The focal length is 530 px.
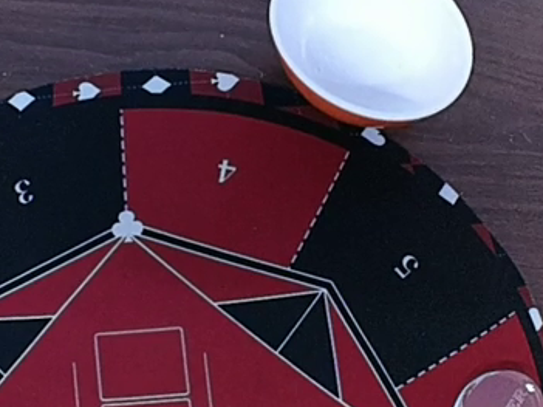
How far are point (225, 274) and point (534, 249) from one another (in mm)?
194

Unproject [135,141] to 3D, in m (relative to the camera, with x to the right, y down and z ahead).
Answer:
(-0.077, -0.035, 0.289)

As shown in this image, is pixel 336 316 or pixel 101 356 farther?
pixel 336 316

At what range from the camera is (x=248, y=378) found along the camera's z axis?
25.8 centimetres

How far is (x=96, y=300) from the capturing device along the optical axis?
0.259 m

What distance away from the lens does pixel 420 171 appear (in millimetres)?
307

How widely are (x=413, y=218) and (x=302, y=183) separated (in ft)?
0.223

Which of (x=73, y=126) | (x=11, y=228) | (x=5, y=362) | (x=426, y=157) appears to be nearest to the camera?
(x=5, y=362)

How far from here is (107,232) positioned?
27.1cm

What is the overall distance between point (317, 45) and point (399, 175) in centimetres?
9.2

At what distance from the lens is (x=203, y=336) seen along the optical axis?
261 millimetres

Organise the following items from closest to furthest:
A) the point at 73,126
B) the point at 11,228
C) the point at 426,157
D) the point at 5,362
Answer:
the point at 5,362 → the point at 11,228 → the point at 73,126 → the point at 426,157

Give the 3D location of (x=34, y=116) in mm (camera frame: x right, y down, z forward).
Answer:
(-139, -50, 284)

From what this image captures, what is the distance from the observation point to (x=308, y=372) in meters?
0.263

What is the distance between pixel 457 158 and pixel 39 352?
267 mm

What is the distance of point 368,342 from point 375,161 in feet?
0.341

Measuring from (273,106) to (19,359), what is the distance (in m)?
0.202

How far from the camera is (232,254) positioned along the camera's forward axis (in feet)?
0.908

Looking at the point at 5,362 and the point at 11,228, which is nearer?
the point at 5,362

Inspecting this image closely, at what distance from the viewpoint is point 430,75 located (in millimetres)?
292

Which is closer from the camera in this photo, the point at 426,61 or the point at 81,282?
the point at 81,282

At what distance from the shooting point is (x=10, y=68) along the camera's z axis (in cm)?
29.5

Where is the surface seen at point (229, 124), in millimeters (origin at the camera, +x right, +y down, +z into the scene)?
(-24, -45, 299)
